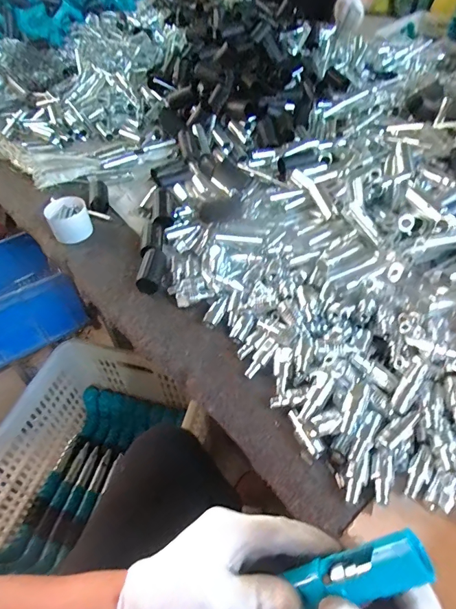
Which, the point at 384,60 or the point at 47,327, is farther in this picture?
the point at 384,60

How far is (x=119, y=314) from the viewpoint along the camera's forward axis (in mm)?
537

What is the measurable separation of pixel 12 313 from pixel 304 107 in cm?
75.2

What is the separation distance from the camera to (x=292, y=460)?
1.264ft

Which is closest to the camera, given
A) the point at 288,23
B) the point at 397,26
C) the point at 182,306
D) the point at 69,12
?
the point at 182,306

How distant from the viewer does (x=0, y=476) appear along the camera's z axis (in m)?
0.737

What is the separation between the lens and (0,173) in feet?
2.676

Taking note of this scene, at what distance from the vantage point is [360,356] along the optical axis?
41.9cm

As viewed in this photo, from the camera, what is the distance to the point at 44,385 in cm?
80.7

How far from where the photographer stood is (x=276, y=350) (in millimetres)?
450

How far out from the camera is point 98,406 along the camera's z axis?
38.02 inches

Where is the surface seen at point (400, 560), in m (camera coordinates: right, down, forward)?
(0.102, 0.152, 0.223)

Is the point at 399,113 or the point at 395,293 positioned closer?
the point at 395,293

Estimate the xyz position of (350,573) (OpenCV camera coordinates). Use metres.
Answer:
(0.078, 0.172, 0.239)

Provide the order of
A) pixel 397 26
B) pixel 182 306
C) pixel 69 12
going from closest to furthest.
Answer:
1. pixel 182 306
2. pixel 69 12
3. pixel 397 26

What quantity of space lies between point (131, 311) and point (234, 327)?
0.494 feet

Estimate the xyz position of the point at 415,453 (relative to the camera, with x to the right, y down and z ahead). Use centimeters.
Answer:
(18.1, 14.4, 36.9)

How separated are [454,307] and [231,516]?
0.328 metres

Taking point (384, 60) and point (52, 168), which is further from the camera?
point (384, 60)

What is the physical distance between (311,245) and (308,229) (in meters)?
0.035

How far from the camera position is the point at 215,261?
1.798ft

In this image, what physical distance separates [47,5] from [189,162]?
117.8cm

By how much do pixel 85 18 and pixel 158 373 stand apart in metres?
1.406
